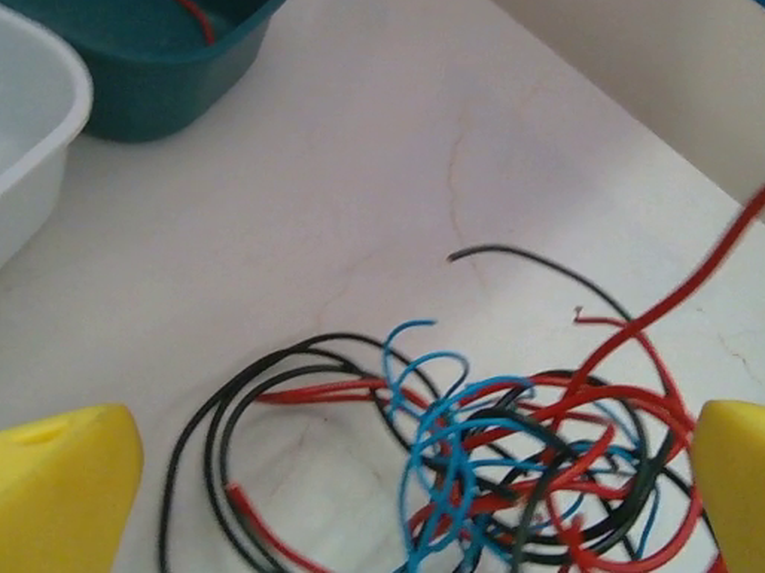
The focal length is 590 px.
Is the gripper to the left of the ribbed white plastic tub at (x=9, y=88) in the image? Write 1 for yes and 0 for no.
0
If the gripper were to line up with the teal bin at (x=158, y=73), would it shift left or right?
Hmm, left.
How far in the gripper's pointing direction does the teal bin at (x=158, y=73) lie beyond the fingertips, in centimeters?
18.8 cm ahead.
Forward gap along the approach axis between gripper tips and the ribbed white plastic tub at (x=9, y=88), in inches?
6.9 in in the pointing direction.
